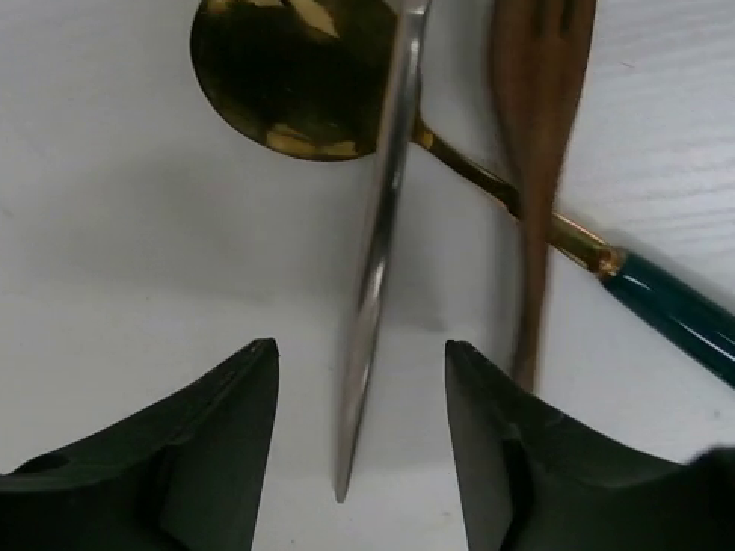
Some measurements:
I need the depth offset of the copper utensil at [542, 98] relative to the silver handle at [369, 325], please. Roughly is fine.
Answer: approx. -41 mm
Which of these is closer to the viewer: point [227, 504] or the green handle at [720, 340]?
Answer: point [227, 504]
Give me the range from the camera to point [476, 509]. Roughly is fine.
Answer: approx. 100 mm
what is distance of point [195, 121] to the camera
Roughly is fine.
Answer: approx. 138 mm
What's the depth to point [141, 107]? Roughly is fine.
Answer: approx. 139 mm
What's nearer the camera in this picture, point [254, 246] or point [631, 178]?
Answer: point [631, 178]
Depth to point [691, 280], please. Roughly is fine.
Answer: approx. 135 mm
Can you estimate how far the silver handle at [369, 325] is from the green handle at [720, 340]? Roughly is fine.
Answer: approx. 86 mm
